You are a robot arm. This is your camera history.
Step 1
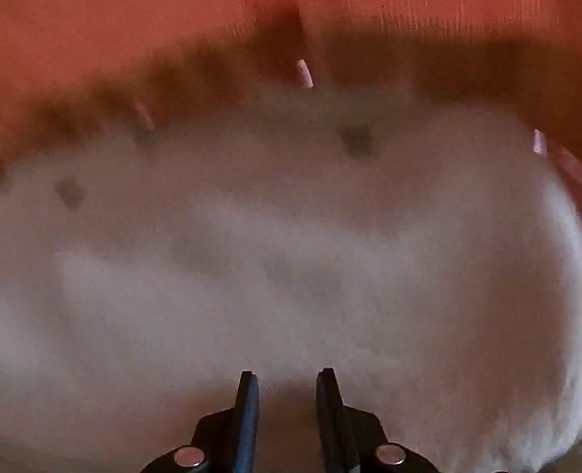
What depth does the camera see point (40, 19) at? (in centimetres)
Approximately 24.0 centimetres

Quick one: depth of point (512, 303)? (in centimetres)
Approximately 14.1 centimetres

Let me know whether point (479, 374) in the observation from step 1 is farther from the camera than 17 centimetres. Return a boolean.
False

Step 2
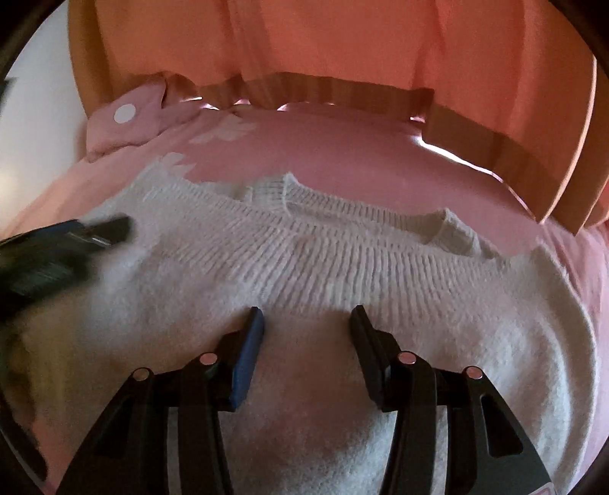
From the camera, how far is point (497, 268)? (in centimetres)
Approximately 13.8 centimetres

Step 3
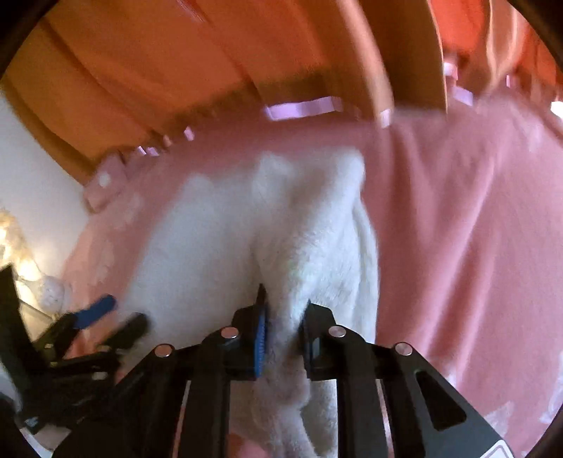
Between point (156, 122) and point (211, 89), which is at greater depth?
Point (156, 122)

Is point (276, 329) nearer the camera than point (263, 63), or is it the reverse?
Point (276, 329)

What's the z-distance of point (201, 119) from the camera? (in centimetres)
Approximately 48.1 centimetres

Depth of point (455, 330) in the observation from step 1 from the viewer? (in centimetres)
Approximately 14.0 centimetres

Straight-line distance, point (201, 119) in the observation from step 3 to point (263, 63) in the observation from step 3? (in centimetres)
Approximately 25.2 centimetres

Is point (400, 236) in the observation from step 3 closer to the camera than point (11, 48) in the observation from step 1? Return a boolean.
True

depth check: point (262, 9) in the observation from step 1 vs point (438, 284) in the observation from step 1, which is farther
Point (262, 9) in the observation from step 1

